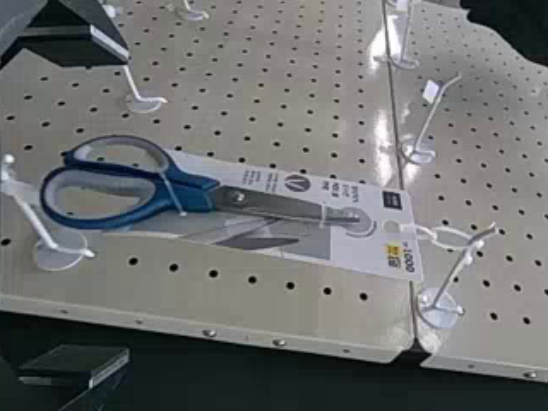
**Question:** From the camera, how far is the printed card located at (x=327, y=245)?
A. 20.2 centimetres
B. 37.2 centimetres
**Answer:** A

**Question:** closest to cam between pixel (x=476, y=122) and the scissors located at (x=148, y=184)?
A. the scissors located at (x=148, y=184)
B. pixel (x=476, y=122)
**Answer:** A

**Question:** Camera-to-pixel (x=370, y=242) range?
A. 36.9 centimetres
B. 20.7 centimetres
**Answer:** B

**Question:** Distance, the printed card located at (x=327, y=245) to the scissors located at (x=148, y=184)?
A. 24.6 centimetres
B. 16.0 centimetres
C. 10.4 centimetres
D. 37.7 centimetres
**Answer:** C

